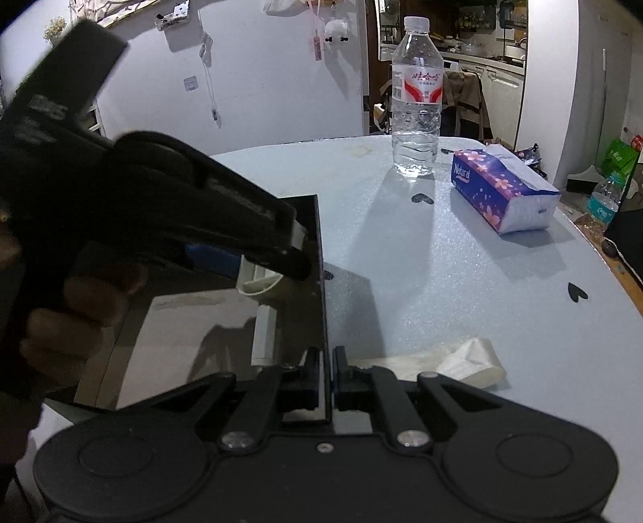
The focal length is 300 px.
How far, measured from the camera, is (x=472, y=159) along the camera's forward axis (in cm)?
30.3

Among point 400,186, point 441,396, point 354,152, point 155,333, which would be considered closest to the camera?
point 441,396

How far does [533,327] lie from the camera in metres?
0.198

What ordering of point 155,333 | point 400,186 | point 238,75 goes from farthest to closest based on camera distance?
point 238,75
point 400,186
point 155,333

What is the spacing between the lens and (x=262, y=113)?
1022 millimetres

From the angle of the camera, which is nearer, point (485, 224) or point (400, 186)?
point (485, 224)

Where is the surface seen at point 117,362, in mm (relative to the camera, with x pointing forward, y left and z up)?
(199, 178, -71)

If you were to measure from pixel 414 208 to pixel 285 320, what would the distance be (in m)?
0.203

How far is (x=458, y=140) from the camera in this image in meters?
0.506

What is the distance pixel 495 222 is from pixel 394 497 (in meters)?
0.306

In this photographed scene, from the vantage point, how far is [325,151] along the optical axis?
0.471 m

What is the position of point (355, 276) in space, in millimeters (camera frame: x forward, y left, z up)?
(255, -23, 2)

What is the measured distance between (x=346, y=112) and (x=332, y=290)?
105.5 centimetres

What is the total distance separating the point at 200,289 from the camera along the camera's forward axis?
0.254 m

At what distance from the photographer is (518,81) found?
1.232 metres

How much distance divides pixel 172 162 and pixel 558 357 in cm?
26.6

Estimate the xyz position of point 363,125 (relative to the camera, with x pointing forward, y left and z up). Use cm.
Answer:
(110.0, -14.0, 62.5)

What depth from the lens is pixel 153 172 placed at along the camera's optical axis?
8.0 cm

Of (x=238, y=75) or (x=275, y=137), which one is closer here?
(x=238, y=75)

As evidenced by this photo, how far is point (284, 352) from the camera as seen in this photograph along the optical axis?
20.0cm

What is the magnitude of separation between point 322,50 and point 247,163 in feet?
2.513

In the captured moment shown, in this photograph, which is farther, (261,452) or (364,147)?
(364,147)

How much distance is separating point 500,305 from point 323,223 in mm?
195
